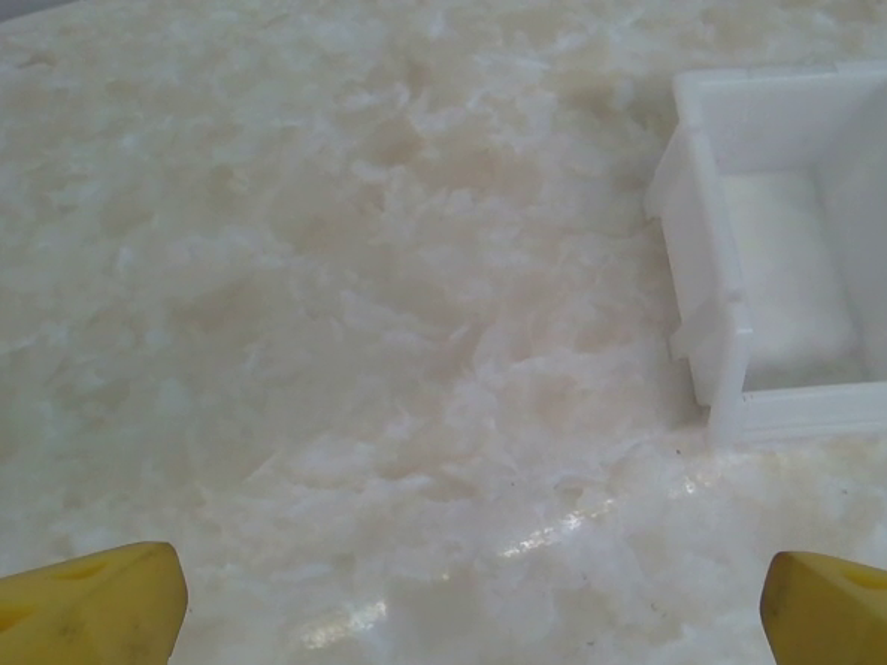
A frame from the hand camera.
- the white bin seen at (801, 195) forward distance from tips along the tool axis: 30.1 cm
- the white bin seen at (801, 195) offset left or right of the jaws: 20.3 cm to the right
